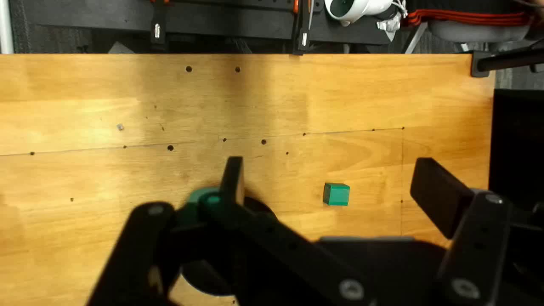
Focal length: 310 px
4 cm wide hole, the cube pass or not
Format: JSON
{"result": false}

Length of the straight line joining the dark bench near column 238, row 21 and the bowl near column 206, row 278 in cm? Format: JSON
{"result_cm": 45.2}

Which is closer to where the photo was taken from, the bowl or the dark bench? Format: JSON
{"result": "bowl"}

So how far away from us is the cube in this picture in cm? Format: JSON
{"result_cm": 63.1}

